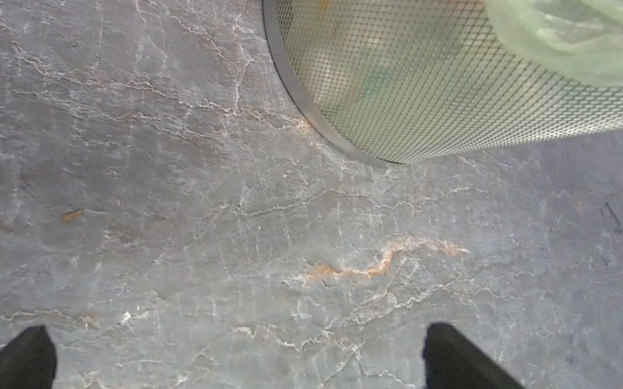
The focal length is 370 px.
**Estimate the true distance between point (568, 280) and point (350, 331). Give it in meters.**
0.299 m.

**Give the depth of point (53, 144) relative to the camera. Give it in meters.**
0.175 m.

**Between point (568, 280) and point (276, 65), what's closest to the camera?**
Point (276, 65).

